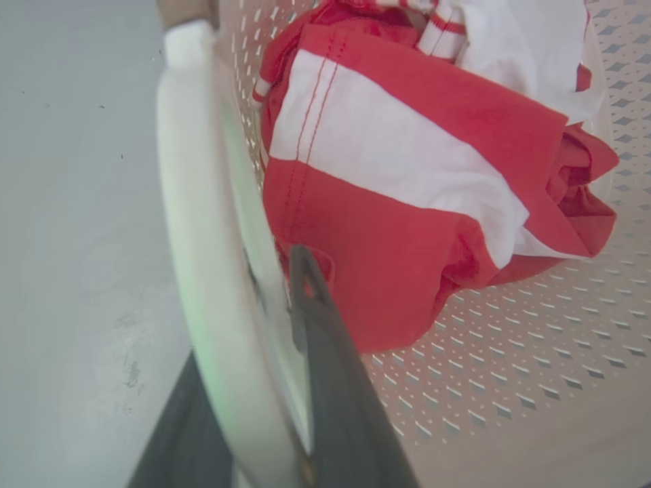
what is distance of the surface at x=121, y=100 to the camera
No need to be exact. 20 cm.
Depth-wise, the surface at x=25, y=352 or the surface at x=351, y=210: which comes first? The surface at x=351, y=210.
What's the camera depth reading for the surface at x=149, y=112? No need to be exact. 20 cm.
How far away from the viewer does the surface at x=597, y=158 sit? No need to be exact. 20 cm.
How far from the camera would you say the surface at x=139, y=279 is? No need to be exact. 22 cm.
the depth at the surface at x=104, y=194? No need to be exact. 21 cm.
